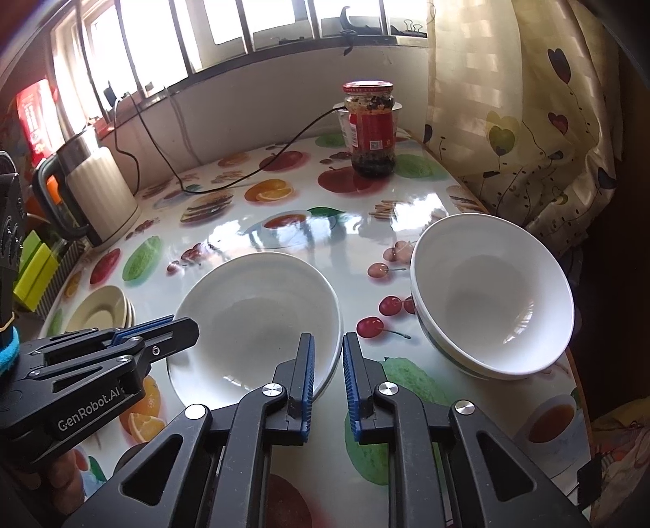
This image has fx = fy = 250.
**Question:** What's the 3D distance the point at (323, 116) to the point at (288, 271) in centimetres? Round it.
**Answer:** I'd say 44 centimeters.

**Question:** closest to cam between the point at (228, 200) and the point at (203, 365)?
**Answer:** It's the point at (203, 365).

**Question:** By how much does the camera's distance to the point at (376, 63) exceed its distance to the point at (371, 392) in centimetres? Round it.
**Answer:** 29 centimeters, approximately.

**Question:** Determine the additional camera distance of the point at (323, 116) over the point at (501, 402). I need it in centimetres. Round it.
**Answer:** It's 32 centimeters farther away.

**Question:** How far from the camera would you say the point at (288, 271) is in centimetres? Round it.
**Answer:** About 16 centimeters.

